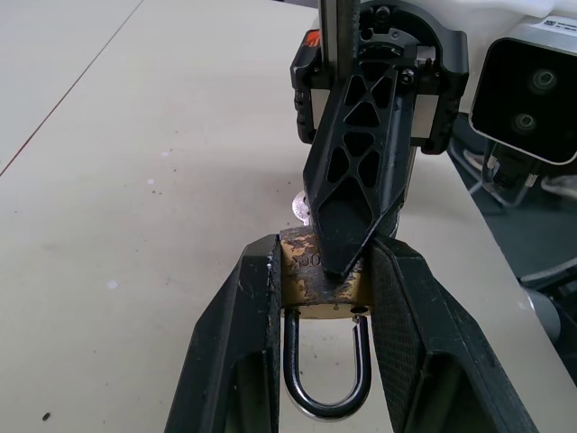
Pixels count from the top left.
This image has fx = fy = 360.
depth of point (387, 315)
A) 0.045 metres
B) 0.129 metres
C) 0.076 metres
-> C
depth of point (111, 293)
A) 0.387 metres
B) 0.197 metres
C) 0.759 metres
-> B
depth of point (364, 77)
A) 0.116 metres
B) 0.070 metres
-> A
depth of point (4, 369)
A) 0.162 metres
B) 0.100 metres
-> A
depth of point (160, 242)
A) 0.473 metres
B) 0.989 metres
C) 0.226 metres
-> C
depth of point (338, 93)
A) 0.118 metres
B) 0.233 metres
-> A
